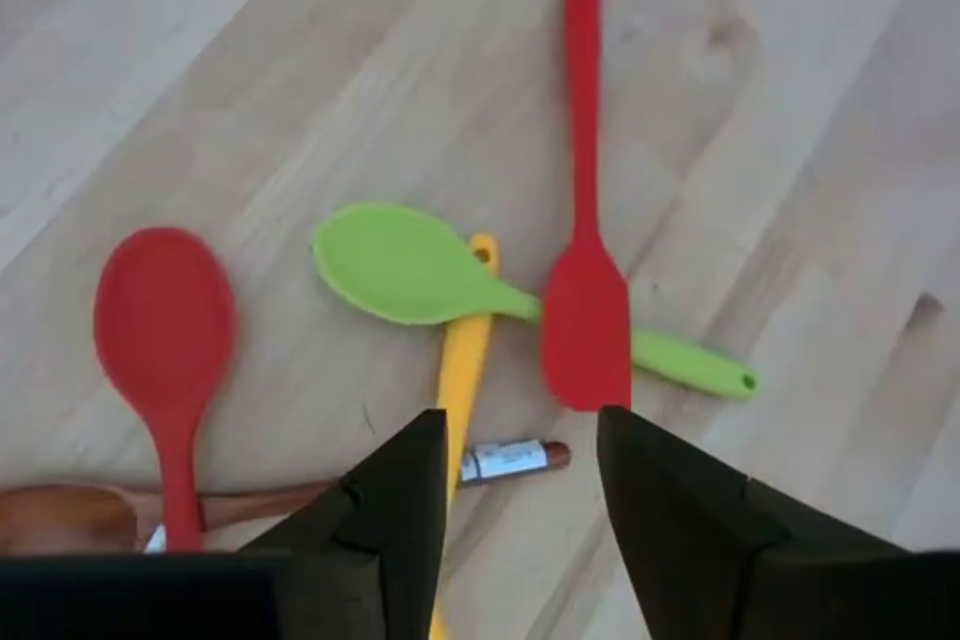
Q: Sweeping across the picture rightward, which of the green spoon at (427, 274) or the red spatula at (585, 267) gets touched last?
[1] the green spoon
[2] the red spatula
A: 2
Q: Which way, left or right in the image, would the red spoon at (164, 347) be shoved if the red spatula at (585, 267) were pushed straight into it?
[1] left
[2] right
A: 1
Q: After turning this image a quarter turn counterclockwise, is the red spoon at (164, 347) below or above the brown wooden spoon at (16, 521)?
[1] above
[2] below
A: 1
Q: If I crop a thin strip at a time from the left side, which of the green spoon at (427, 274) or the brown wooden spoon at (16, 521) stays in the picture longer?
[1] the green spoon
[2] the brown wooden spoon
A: 1
